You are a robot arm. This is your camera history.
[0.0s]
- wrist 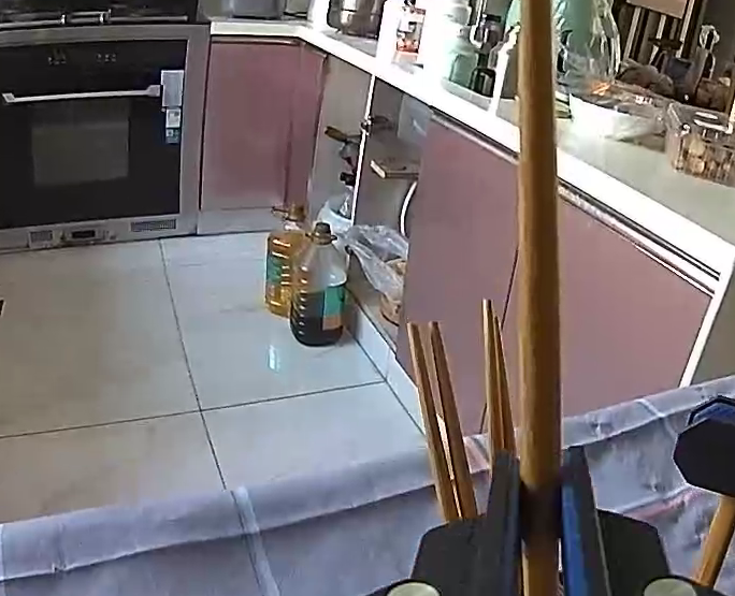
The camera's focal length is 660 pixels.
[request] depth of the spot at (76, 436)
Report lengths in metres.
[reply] Around 1.48 m.
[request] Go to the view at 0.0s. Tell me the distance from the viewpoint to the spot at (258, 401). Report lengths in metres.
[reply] Around 1.68 m.
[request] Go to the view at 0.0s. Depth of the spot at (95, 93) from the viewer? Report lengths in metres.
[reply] Around 2.08 m.
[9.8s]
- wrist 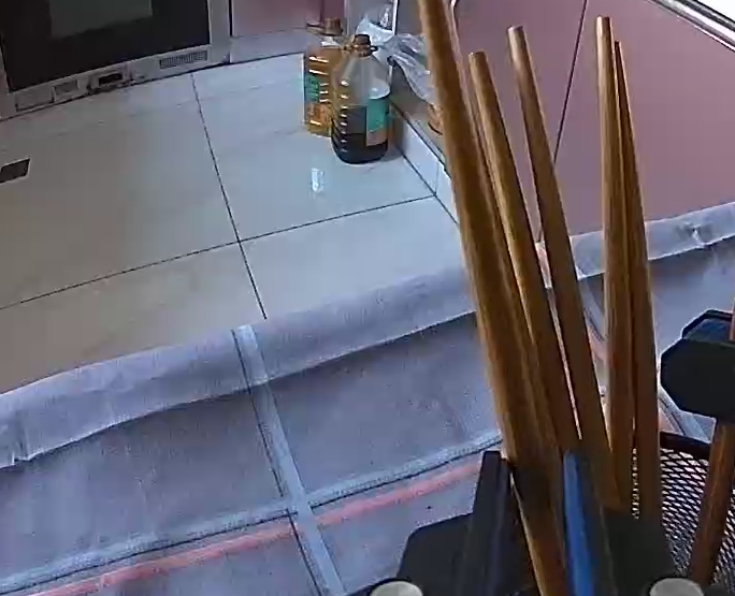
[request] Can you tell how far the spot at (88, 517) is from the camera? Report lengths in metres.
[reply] Around 0.25 m.
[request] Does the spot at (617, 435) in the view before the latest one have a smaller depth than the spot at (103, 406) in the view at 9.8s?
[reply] Nope.
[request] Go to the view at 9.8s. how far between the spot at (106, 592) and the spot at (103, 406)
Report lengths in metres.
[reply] Around 0.09 m.
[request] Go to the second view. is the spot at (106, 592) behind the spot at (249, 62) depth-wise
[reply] Nope.
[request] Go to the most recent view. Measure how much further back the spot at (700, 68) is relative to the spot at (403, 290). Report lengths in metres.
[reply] Around 0.37 m.
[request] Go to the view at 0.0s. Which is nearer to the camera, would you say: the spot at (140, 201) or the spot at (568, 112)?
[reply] The spot at (568, 112).
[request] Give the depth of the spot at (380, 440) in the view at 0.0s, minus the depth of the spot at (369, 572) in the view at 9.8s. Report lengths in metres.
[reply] 1.35 m.
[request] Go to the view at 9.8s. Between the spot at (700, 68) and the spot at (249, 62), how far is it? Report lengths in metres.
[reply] Around 1.90 m.
